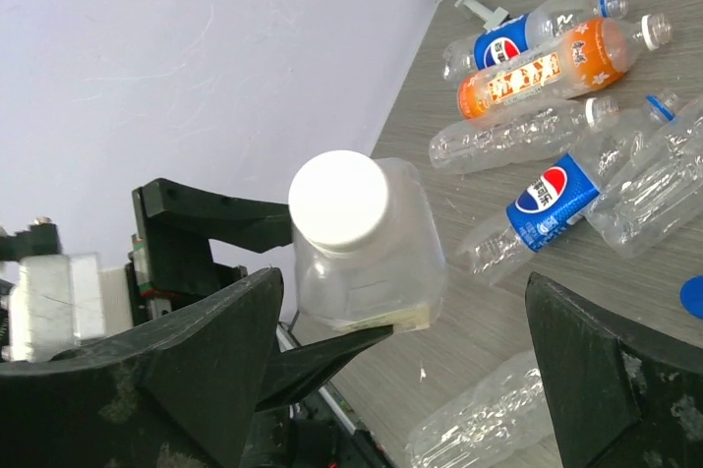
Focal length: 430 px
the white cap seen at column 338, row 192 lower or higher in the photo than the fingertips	higher
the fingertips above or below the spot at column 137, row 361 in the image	above
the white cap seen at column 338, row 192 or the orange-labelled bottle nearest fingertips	white cap
